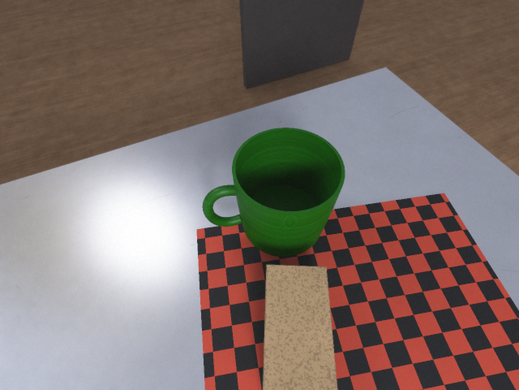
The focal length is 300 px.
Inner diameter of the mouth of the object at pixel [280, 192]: 9 centimetres
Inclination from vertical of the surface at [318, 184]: 3°
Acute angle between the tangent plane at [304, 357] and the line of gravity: 90°
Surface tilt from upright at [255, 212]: 1°
